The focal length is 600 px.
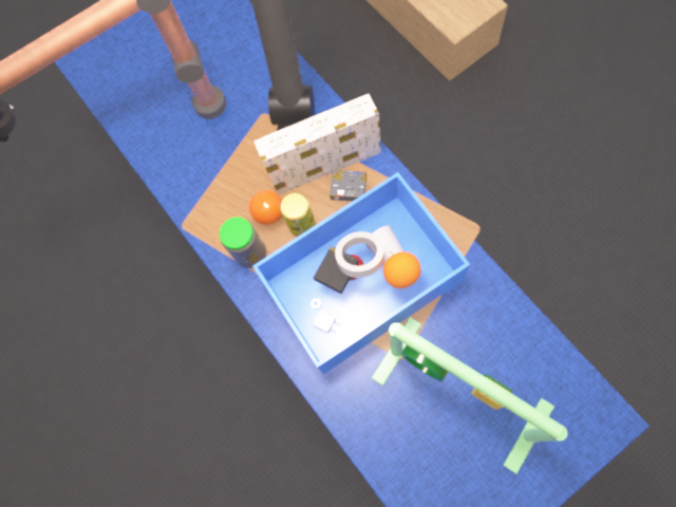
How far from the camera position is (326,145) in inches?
52.98

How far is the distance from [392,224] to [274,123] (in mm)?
360

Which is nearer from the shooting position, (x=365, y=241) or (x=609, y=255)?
(x=365, y=241)

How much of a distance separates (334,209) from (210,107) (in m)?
0.42

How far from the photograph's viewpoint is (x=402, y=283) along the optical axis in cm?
126.0

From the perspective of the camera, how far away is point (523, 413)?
1.02 meters

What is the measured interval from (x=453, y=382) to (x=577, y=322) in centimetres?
86.6

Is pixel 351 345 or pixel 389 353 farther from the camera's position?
pixel 389 353

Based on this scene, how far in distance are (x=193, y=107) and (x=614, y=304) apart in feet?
4.78

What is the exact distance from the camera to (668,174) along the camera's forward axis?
6.908 feet

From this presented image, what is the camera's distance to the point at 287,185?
144.6 centimetres

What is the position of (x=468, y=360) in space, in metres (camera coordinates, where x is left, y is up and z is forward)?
(-0.284, -0.233, 1.312)

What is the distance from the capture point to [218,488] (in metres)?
1.92

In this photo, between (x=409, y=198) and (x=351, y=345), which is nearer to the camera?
(x=351, y=345)

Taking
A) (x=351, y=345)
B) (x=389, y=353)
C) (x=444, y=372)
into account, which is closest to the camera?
(x=444, y=372)

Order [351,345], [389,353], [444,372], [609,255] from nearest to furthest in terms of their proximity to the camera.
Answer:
[444,372]
[351,345]
[389,353]
[609,255]

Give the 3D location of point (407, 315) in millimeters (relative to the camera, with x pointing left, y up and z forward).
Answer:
(-152, -135, 1322)

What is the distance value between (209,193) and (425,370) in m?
0.69

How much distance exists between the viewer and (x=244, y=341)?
206.3cm

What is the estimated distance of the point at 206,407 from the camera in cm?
200.7

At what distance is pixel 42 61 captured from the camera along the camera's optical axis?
119.1 centimetres

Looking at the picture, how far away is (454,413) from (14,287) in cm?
171.8

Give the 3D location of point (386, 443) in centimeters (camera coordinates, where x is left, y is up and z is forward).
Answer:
(-10.2, -40.1, 127.6)
